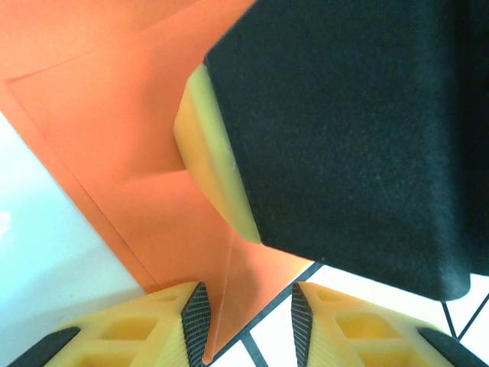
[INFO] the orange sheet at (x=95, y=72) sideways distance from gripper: 4.0 centimetres left
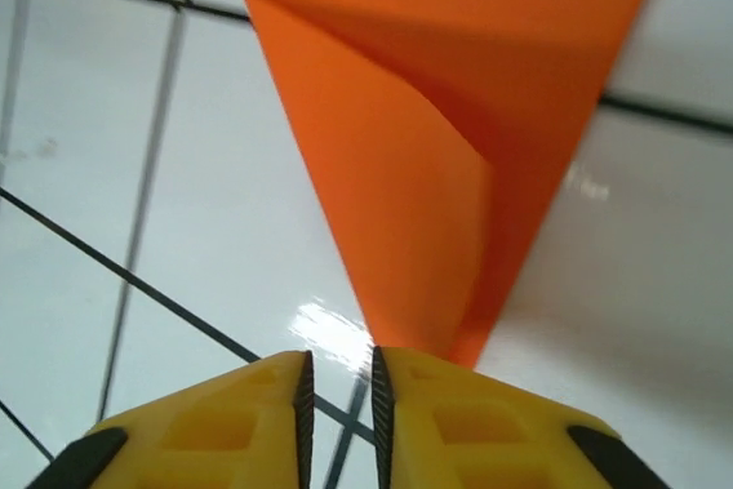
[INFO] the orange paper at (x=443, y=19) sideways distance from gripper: 2.4 centimetres right
